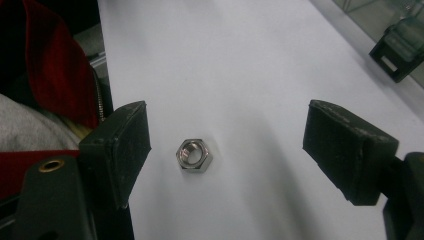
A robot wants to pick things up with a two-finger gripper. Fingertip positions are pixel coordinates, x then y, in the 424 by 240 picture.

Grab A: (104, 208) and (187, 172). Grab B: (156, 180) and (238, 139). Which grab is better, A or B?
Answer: B

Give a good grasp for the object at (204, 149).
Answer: [[173, 182], [217, 133]]

